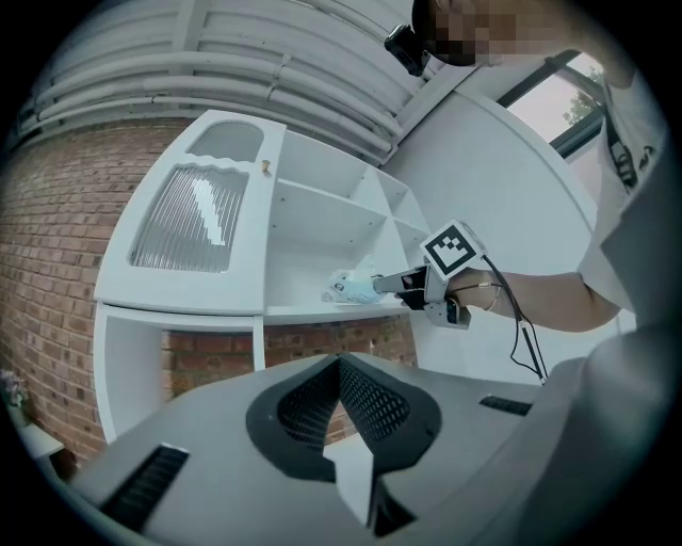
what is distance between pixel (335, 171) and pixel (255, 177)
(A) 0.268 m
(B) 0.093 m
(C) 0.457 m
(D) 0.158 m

(C)

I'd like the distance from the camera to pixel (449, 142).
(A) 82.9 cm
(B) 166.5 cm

(A)

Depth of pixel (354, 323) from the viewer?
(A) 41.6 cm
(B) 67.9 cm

(B)

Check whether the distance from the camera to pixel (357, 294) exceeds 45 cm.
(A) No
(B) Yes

(A)

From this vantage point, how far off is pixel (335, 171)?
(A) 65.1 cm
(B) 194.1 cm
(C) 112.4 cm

(A)

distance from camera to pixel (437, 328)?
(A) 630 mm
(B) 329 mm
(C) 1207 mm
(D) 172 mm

(A)

